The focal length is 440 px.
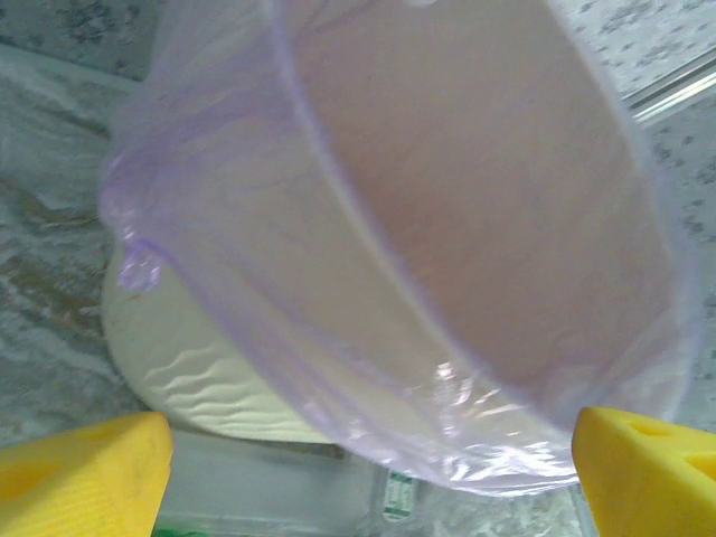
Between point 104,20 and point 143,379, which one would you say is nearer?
point 143,379

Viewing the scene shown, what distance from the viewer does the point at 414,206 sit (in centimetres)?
35.0

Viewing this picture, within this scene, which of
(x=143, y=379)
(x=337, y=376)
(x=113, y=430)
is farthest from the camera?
(x=143, y=379)

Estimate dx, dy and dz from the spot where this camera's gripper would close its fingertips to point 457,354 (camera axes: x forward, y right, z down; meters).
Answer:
(0.005, 0.020, -0.016)

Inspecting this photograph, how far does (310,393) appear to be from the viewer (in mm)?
119

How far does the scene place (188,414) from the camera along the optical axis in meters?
0.280

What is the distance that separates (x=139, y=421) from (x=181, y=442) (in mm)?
283

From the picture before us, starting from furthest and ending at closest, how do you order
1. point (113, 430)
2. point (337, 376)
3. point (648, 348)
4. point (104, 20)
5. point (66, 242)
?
point (104, 20)
point (66, 242)
point (648, 348)
point (337, 376)
point (113, 430)

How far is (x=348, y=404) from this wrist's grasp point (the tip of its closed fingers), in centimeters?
2.2

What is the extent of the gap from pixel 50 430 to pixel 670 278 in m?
0.390

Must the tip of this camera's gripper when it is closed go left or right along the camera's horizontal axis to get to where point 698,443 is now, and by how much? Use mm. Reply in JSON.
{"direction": "right", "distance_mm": 54}

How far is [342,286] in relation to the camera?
95mm

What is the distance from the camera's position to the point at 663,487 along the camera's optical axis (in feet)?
0.216

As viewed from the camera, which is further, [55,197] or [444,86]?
[55,197]

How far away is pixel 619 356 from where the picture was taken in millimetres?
219

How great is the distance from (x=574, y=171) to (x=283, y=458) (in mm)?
320

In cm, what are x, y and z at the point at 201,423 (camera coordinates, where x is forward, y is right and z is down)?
(28.7, -10.6, 10.1)

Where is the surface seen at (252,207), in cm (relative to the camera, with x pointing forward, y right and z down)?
(9.9, -2.5, -1.4)

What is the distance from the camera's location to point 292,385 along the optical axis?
121 mm

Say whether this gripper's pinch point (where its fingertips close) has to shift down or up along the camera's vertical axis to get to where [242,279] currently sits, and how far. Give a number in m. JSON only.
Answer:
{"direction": "up", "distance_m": 0.033}

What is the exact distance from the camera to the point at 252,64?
0.099 m

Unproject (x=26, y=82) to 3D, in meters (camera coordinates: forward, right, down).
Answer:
(0.345, -0.268, -0.148)

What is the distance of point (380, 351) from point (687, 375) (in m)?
0.174

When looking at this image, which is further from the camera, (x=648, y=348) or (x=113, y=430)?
(x=648, y=348)

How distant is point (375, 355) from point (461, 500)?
47.0 cm

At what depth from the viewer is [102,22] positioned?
14.19 inches

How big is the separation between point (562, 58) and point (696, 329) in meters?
0.171
